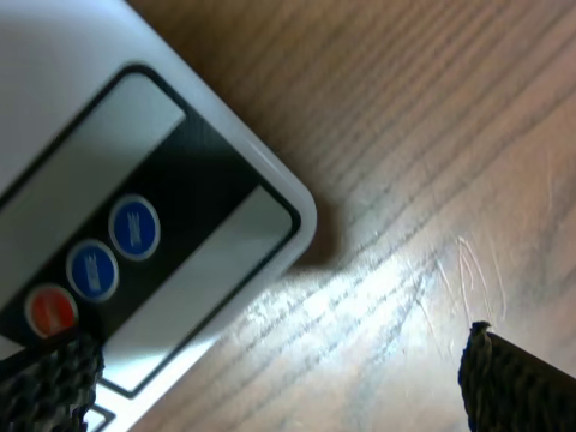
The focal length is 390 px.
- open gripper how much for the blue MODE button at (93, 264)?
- It's about 0.012 metres across.
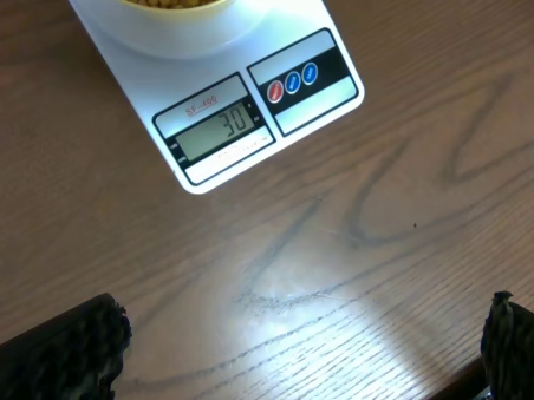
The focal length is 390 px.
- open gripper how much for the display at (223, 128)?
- It's about 0.019 metres across.
